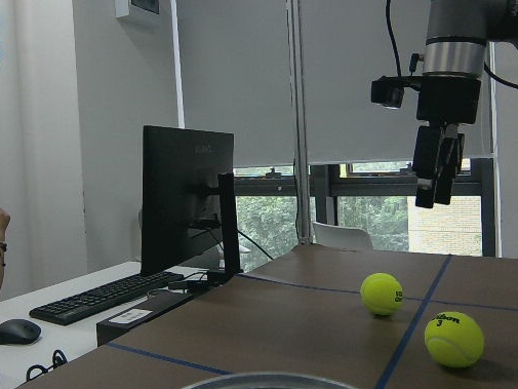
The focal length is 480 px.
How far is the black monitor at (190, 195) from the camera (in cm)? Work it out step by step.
Actual size: about 31.5 cm
Edges: (190, 129), (190, 258)
Apparent size = 258 - 129 = 129 px
Distance = focal length * actual size / apparent size = 480 * 31.5 / 129 = 117.2 cm
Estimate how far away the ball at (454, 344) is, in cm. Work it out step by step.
Actual size: about 6.6 cm
Edges: (454, 312), (454, 367)
Apparent size = 367 - 312 = 55 px
Distance = focal length * actual size / apparent size = 480 * 6.6 / 55 = 57.6 cm
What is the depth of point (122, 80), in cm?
254.1
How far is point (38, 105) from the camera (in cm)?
236.7
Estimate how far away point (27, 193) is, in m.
2.44
